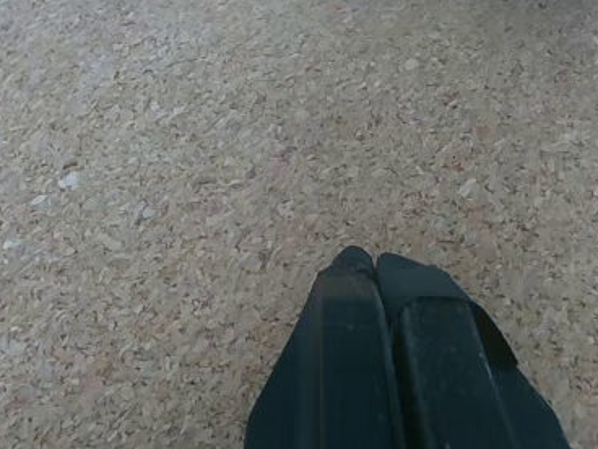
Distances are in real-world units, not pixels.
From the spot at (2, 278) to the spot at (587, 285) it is 10.1 centimetres.
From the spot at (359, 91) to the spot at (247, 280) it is 5.0 centimetres.
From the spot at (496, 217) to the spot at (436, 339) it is 4.8 centimetres.
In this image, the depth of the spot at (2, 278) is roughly 11.7 centimetres.
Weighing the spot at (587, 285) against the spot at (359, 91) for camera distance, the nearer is the spot at (587, 285).
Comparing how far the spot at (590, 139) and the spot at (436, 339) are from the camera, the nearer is the spot at (436, 339).
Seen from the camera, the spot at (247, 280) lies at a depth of 11.1 centimetres.
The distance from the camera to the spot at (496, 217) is 11.3 centimetres.
